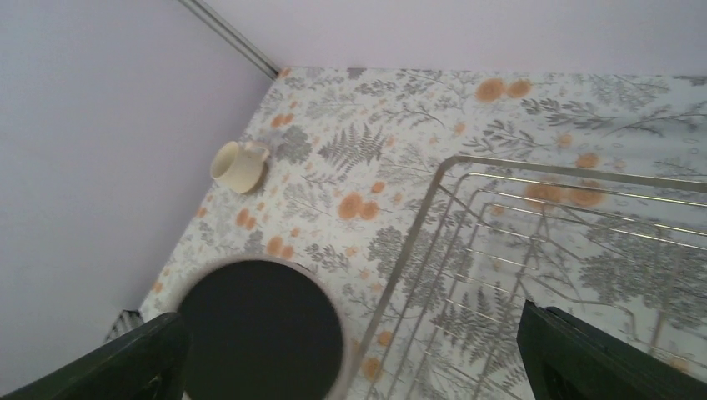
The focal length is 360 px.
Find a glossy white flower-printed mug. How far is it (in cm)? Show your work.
Location: (239, 162)
Endpoints: (228, 187), (250, 142)
Size in pixels = sqrt((250 - 228)^2 + (187 - 142)^2) = 50 px
Real size: about 10.2 cm
Distance = focal length * real size / size in pixels = 360 * 10.2 / 50 = 73.4 cm
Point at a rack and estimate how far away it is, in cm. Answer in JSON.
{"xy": [575, 239], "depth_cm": 36.0}
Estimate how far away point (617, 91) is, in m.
0.394
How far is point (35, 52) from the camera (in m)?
0.664
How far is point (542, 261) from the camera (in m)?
0.370
